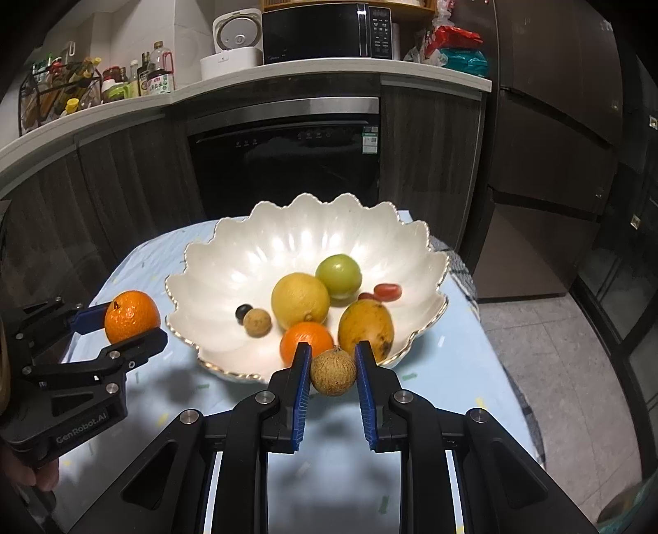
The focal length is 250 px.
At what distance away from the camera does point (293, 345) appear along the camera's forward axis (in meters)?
0.186

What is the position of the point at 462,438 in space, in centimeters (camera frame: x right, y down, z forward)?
(4.1, 4.9, 6.1)

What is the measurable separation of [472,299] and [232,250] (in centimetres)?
31.1

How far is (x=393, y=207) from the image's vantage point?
0.306 m

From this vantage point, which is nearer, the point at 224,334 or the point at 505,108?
the point at 224,334

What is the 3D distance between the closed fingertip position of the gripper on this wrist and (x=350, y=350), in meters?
0.060

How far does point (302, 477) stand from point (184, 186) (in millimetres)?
868

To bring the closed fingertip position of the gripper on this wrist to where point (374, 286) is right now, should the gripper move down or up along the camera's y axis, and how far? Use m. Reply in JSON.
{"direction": "up", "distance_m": 0.032}

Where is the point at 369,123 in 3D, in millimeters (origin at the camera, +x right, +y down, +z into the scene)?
(103, -448, 609)

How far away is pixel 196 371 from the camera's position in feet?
0.711

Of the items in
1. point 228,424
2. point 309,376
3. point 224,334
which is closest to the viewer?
point 228,424

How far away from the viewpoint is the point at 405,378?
8.07 inches

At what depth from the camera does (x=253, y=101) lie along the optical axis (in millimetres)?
557

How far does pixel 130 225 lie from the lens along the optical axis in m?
0.470

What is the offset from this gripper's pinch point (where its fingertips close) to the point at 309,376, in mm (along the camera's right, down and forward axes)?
(-11, 5, -22)

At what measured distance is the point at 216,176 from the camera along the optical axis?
0.705 m

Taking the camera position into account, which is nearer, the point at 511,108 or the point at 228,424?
the point at 228,424

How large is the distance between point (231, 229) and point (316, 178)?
19.11 inches

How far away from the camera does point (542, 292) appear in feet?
2.863

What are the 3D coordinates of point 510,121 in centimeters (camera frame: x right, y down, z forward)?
(50.8, -46.2, 48.1)

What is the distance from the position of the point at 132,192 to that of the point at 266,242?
1.516 ft

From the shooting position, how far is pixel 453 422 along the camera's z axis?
6.7 cm

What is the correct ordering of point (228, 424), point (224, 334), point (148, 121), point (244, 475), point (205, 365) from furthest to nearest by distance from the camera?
point (148, 121) → point (224, 334) → point (205, 365) → point (228, 424) → point (244, 475)

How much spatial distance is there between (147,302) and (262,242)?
0.693 ft

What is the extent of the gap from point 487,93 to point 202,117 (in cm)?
86.7

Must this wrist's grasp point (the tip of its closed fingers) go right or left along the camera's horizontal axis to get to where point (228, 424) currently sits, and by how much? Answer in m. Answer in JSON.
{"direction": "left", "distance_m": 0.036}

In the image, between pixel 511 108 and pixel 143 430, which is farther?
pixel 511 108
